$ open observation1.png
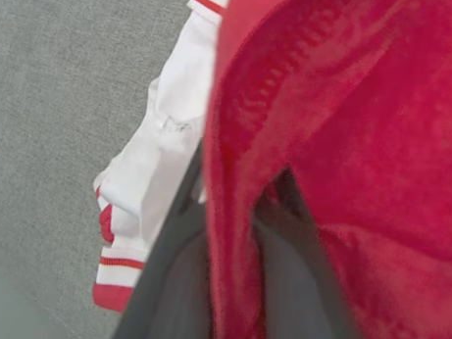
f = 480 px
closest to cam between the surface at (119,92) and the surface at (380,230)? The surface at (380,230).
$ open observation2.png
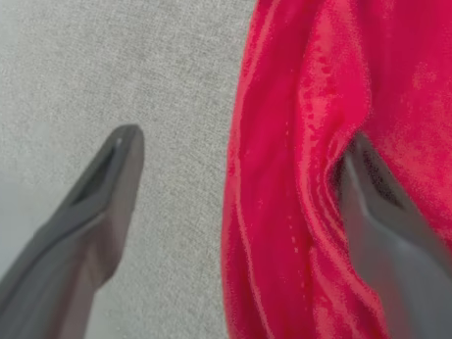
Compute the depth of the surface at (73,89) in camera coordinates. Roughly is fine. 0.31 metres.
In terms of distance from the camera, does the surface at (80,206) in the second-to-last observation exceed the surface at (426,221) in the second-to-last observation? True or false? True.
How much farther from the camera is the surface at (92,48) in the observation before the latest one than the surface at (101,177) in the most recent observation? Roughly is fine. 0.18 metres.
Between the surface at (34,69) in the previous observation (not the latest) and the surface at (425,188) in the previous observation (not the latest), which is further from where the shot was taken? The surface at (34,69) in the previous observation (not the latest).
